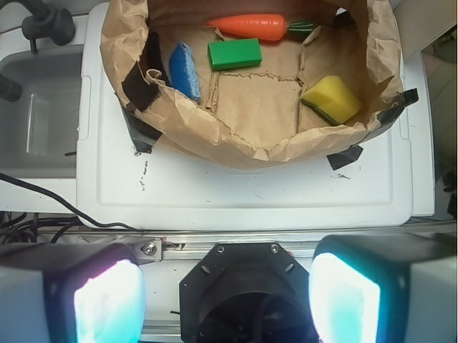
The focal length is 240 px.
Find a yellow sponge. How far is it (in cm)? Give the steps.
Location: (330, 98)
Edges: (316, 84), (346, 121)
Apparent span = √((346 − 316)² + (121 − 84)²) = 48 px
True span ≈ 5.4 cm
Depth = focal length × true span / apparent span = 240 × 5.4 / 48 = 27.0 cm
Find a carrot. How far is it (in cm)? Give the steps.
Location: (251, 26)
Edges: (217, 27), (313, 27)
Apparent span = 313 − 217 = 96 px
True span ≈ 11.3 cm
Depth = focal length × true span / apparent span = 240 × 11.3 / 96 = 28.2 cm
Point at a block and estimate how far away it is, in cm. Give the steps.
Location: (234, 53)
Edges: (209, 57), (260, 51)
Apparent span = √((260 − 209)² + (57 − 51)²) = 51 px
True span ≈ 6.2 cm
Depth = focal length × true span / apparent span = 240 × 6.2 / 51 = 29.2 cm
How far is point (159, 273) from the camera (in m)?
0.275
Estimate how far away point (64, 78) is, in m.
0.302
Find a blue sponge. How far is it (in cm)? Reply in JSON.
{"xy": [185, 70], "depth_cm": 25.7}
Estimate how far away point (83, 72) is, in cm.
28.7
